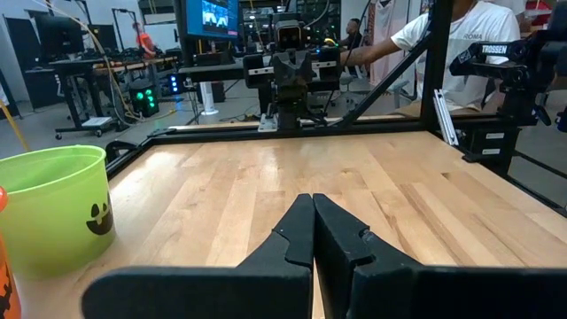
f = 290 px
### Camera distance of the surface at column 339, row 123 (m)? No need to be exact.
Around 0.75 metres.

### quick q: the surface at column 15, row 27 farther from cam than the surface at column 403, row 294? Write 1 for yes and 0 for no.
1

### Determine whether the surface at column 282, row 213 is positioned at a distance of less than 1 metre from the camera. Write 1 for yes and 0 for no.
1

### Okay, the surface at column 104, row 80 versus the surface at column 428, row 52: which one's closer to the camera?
The surface at column 428, row 52 is in front.

